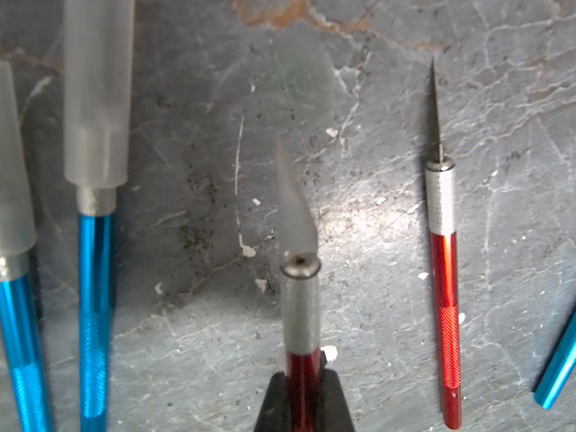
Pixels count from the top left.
### What is the depth value of the spot at 332,323?
11.5 cm from the camera.

### What is the depth value of the spot at 459,404?
13.3 cm from the camera.

### What is the depth value of the spot at 96,176?
7.5 cm from the camera.

### What is the depth value of the spot at 312,95?
8.3 cm from the camera.

### What is the depth value of the spot at 358,426?
14.1 cm from the camera.

### What is the depth value of the spot at 168,256?
9.7 cm from the camera.

### In this picture, how far from the camera is the spot at 540,251?
It's roughly 11.4 cm from the lens.

### How far would I have to move to get from the spot at 540,251 to the spot at 96,176 in a straight line?
Close to 13.8 cm.

